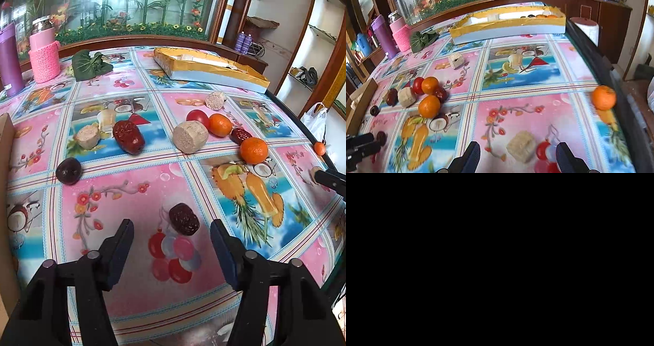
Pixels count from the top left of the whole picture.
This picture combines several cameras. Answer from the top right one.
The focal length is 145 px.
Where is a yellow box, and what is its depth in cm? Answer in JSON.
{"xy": [508, 29], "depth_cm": 30.6}
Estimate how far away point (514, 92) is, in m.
0.202
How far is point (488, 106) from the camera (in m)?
0.190
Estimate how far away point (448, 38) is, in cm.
39.7
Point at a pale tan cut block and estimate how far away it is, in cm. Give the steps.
Location: (521, 145)
Edges: (513, 158), (534, 135)
Size in pixels = sqrt((534 - 513)**2 + (158 - 135)**2) = 31 px
Real size ~ 3.3 cm
Depth = focal length * real size / size in pixels = 145 * 3.3 / 31 = 15.4 cm
